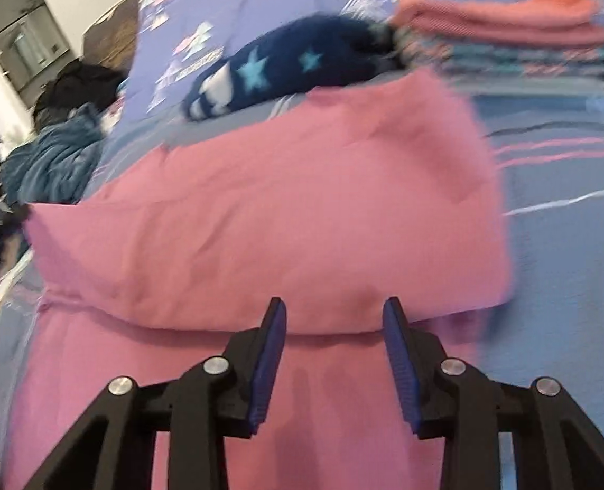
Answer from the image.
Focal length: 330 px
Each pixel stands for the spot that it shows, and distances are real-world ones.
need distance point (86, 107) to point (67, 186) Answer: Roughly 36.1 cm.
Can you tell how far point (221, 73) is from the camera? Answer: The camera is 40.8 cm from point (221, 73).
Work out how far point (298, 261) is from the camera's viewpoint. Answer: 15.8 cm or so.
What's the straight distance from point (221, 73) over to point (444, 21)? Answer: Close to 32.6 cm.
